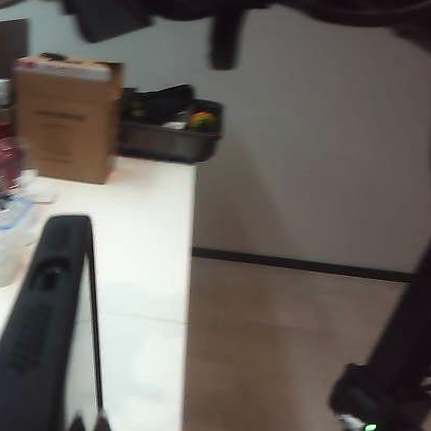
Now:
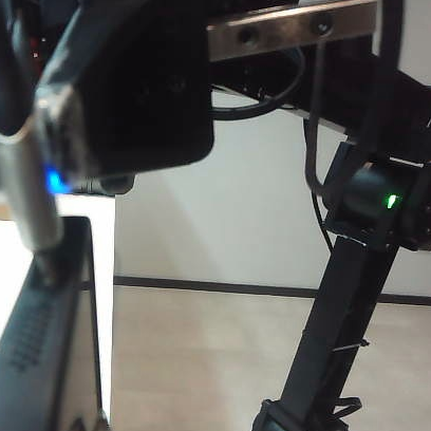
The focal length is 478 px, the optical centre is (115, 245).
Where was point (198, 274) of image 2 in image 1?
[272, 249]
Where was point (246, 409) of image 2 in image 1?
[314, 386]
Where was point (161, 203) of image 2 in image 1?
[239, 174]
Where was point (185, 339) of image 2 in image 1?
[254, 314]
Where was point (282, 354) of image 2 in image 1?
[357, 338]
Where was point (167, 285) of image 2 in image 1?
[239, 259]
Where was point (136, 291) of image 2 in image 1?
[207, 262]
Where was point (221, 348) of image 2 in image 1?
[291, 326]
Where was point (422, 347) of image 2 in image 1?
out of view
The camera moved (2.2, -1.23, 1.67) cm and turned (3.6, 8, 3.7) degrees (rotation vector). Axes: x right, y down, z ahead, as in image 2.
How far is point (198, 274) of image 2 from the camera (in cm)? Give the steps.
Match in image 1: (272, 249)
Lens distortion: small
Corrected for the turn = (272, 249) rotated by (-3.6, -8, -3.7) degrees = (202, 271)
Disparity in x = 202 − 198 = 4 px, too small to triangulate
Depth ≈ 253.1 cm
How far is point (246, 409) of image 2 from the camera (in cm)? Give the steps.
Match in image 1: (314, 386)
Lens distortion: small
Corrected for the turn = (314, 386) rotated by (-3.6, -8, -3.7) degrees = (252, 401)
Disparity in y = 401 − 409 = -8 px, too small to triangulate
Depth ≈ 175.7 cm
